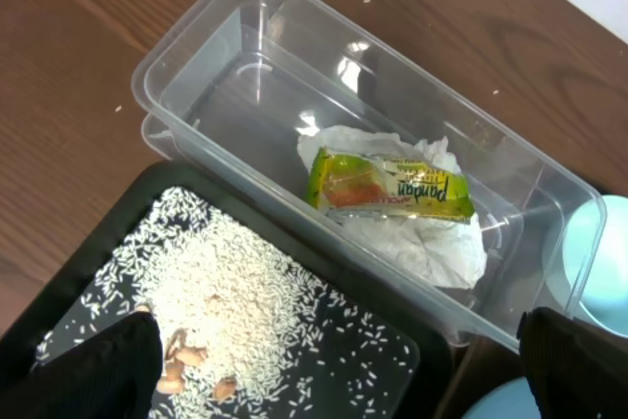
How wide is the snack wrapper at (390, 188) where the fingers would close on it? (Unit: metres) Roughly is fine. 0.05 m
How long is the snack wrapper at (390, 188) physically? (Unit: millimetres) 131 mm
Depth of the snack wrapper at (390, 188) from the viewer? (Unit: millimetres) 348 mm
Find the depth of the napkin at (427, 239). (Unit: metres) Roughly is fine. 0.35 m
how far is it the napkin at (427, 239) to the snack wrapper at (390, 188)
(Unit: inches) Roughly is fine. 2 in
